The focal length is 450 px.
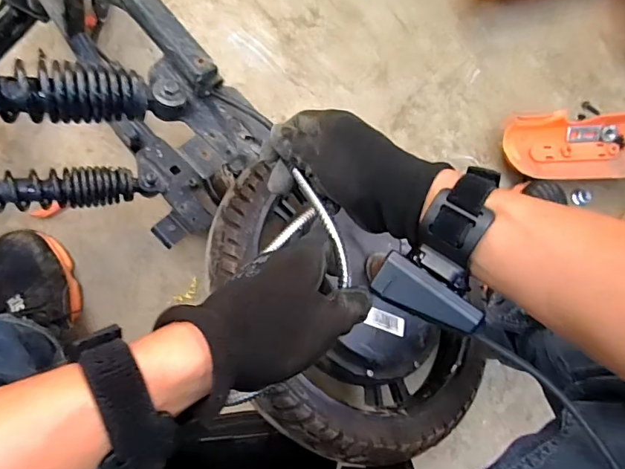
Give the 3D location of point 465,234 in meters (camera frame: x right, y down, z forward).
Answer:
(0.089, 0.000, 0.267)

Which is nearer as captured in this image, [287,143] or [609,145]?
[287,143]

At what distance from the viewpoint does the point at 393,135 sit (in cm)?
71.0

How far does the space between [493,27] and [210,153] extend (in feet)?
2.003

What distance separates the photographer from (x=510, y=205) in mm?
262

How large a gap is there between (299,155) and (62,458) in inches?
9.10

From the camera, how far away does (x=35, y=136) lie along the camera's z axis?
0.621 metres

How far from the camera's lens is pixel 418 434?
48.9 cm

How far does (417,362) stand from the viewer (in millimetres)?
538

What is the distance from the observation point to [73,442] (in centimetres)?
18.4

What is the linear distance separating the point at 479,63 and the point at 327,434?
621mm

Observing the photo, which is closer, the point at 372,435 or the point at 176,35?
the point at 176,35

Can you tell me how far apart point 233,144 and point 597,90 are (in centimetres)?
67.9

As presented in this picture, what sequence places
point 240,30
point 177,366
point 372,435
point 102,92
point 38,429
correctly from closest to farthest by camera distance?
point 38,429 < point 177,366 < point 102,92 < point 372,435 < point 240,30

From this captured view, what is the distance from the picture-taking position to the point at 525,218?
0.844ft

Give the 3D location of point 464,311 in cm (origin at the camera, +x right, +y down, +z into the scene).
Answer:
(9.3, 4.7, 28.3)

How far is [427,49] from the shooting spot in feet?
2.410

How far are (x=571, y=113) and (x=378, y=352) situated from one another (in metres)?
0.552

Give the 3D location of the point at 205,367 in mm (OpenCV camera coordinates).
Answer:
(-51, 63, 217)

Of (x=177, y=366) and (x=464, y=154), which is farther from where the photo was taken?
(x=464, y=154)

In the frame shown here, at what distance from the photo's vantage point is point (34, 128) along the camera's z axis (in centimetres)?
61.9

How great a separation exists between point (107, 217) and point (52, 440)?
505 mm

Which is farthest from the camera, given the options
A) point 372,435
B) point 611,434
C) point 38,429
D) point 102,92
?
point 372,435
